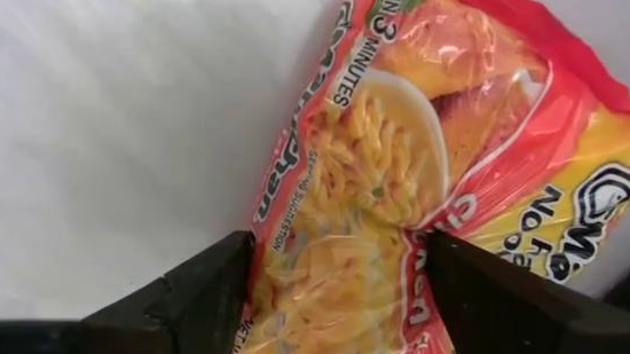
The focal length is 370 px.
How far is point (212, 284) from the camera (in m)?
0.073
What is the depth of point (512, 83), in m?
0.093
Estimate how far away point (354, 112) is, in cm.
9.2
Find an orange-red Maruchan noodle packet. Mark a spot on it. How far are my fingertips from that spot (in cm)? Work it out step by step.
Where the fingertips would meet: pixel (335, 244), depth ≈ 10.9 cm
Orange-red Maruchan noodle packet: pixel (470, 132), depth ≈ 9.4 cm
Ahead = object depth - fingertip depth = 9.4 - 10.9 = -1.5 cm
Right of the fingertips ≈ 3.3 cm
Down from the fingertips ≈ -3.1 cm
Total distance = √(ahead² + right² + down²) = √((-1.5)² + 3.3² + (-3.1)²) = 4.8 cm
